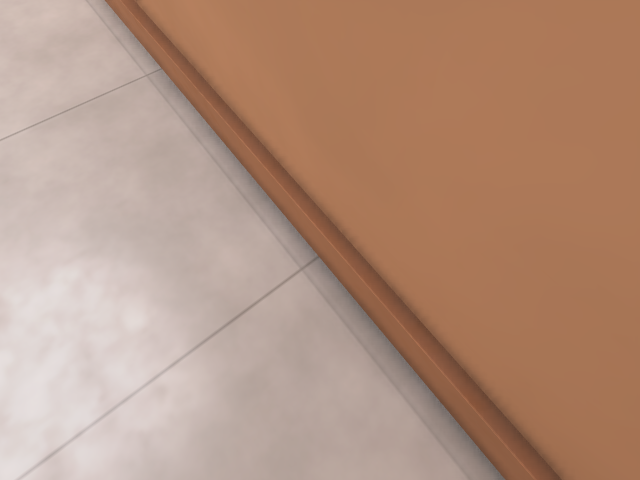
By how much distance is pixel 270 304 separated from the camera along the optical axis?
1.351 feet

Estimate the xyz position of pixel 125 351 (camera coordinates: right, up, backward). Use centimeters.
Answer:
(-25.4, -14.6, -38.2)

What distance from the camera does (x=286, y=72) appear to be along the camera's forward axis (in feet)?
0.796

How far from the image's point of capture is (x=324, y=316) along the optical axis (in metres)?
0.408

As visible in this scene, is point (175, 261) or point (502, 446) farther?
point (175, 261)

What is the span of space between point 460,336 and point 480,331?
36 mm

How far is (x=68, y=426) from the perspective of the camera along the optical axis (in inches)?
13.70

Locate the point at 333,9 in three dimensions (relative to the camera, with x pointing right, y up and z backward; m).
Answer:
(0.007, 0.128, -0.162)

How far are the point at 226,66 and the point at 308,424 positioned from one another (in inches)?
17.39

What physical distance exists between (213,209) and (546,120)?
43.8 centimetres

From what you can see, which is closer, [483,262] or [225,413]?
[483,262]

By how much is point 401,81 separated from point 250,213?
1.149 ft

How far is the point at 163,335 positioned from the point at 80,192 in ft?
0.920

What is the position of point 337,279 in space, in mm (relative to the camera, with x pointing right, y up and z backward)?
(26, -58, -429)

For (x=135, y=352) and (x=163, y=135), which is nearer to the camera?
(x=135, y=352)

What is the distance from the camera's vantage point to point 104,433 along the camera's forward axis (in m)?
0.347

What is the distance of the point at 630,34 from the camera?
8.1cm

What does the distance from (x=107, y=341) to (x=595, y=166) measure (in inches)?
19.64

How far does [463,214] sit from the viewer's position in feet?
0.570

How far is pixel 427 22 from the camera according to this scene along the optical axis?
12.5 cm

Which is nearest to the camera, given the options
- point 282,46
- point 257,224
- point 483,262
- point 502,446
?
point 483,262

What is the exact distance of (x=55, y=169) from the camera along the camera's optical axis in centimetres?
48.4

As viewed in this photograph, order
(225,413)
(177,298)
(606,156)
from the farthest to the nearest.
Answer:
1. (177,298)
2. (225,413)
3. (606,156)
